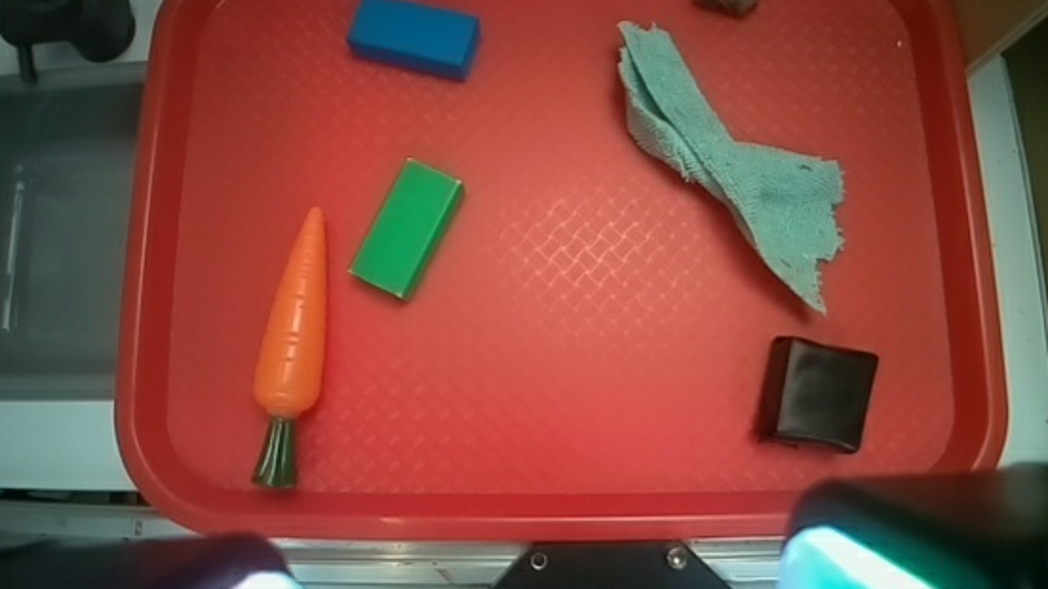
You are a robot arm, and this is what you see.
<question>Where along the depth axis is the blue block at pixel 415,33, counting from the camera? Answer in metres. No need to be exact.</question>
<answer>0.32 metres</answer>
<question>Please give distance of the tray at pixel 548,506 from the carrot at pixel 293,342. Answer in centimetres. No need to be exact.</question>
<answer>14 centimetres</answer>
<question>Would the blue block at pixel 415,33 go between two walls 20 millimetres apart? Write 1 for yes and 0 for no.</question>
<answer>0</answer>
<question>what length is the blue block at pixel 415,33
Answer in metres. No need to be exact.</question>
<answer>0.07 metres</answer>
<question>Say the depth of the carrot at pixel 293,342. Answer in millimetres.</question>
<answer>291 millimetres</answer>
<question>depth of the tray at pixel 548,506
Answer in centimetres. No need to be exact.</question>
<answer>30 centimetres</answer>
